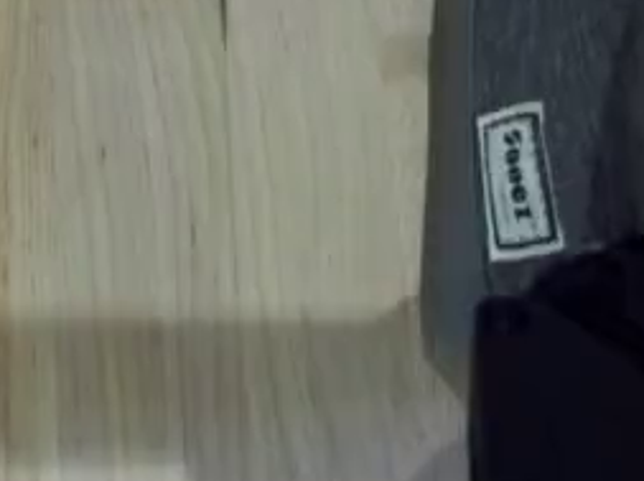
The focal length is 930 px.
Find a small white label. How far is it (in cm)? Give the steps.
Location: (523, 222)
Endpoints: (505, 111), (528, 257)
Span in the image = √((528 − 505)² + (257 − 111)²) = 148 px
Physical span ≈ 3.7 cm
Distance = focal length × physical span ÷ span in the image = 930 × 3.7 ÷ 148 = 23.2 cm
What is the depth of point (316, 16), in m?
0.271
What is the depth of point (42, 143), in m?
0.242
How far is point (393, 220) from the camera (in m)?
0.262
